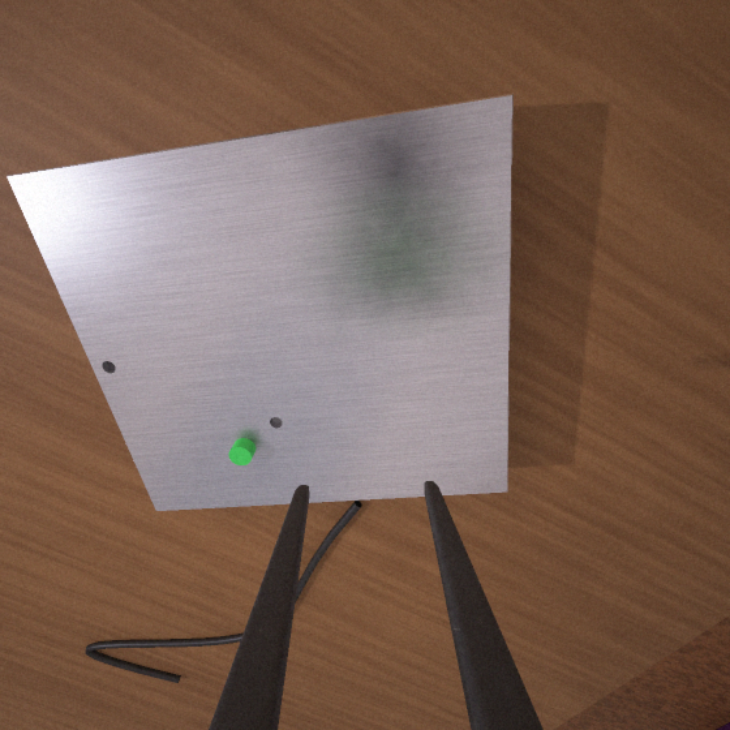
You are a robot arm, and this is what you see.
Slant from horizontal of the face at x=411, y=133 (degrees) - 0°
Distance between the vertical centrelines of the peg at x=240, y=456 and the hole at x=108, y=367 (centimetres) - 7 centimetres
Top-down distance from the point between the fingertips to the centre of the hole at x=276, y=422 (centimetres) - 5 centimetres
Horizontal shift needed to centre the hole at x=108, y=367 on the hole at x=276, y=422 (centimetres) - 7 centimetres
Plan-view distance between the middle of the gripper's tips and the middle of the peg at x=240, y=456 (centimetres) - 7 centimetres
